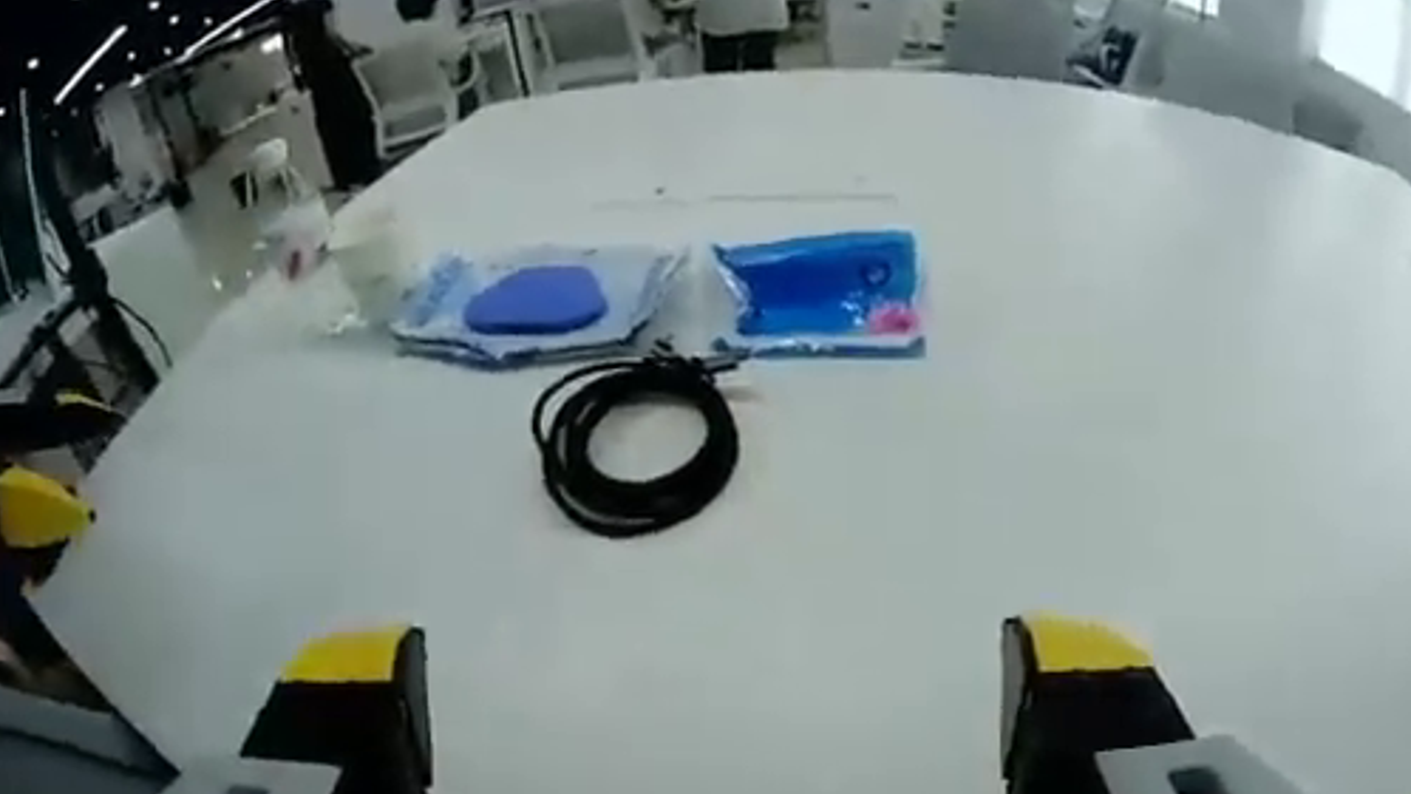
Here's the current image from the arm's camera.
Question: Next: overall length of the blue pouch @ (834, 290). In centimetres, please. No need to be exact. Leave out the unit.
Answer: 12

